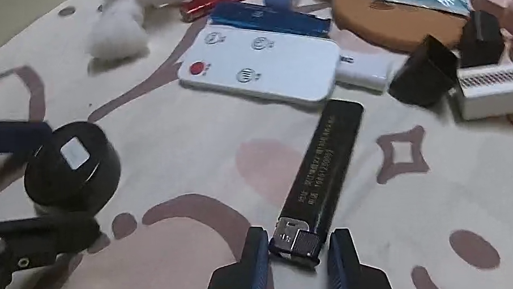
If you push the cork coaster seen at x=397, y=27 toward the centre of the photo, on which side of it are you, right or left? Right.
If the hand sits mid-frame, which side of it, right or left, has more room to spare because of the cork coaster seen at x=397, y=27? Left.
